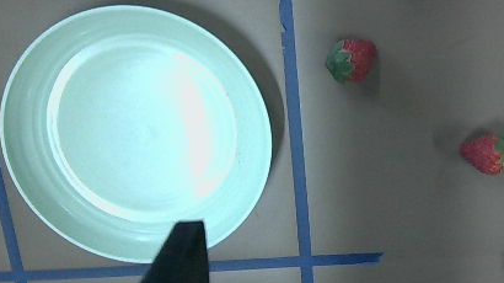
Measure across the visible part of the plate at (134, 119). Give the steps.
Physical size ≈ 19.6 cm
Opposite edges: (6, 163), (262, 100)
Size in the image = √((262 - 6)² + (163 - 100)²) = 264 px
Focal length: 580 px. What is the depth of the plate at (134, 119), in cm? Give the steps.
Depth = focal length × physical size / size in the image = 580 × 19.6 / 264 = 43.1 cm
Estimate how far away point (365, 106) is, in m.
0.44
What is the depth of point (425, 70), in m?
0.43
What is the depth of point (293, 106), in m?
0.44
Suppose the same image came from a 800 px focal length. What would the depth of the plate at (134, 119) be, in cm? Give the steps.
Depth = focal length × physical size / size in the image = 800 × 19.6 / 264 = 59.4 cm
